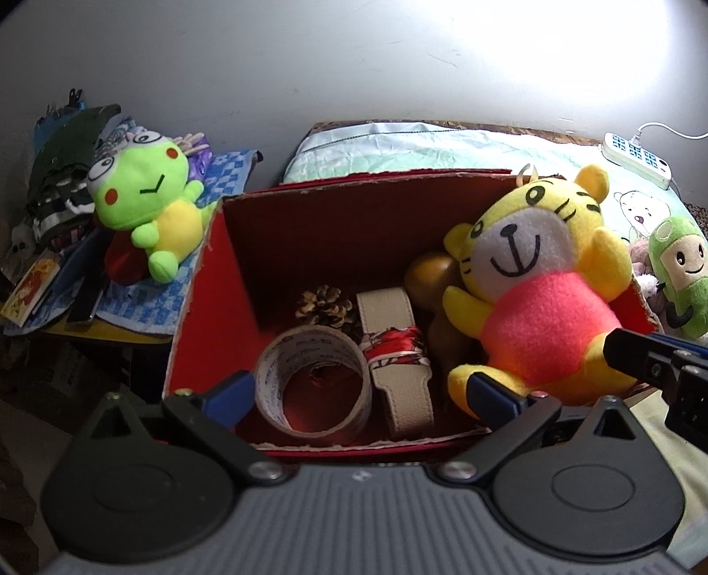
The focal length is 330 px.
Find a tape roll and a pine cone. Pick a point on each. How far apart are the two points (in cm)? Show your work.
Tape roll: pixel (312, 381), depth ≈ 27.3 cm
Pine cone: pixel (325, 305), depth ≈ 27.7 cm
Difference across the image ≈ 6.6 cm
Depth difference = 27.7 − 27.3 = 0.4 cm
Distance = √(difference across the image² + depth difference²) = √(6.6² + 0.4²) = 6.6 cm
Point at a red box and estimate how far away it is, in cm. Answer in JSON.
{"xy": [195, 318], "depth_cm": 18.5}
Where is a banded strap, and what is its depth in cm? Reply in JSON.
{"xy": [394, 354], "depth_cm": 25.2}
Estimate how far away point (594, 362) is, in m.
0.145
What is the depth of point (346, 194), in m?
0.245
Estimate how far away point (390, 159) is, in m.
0.490
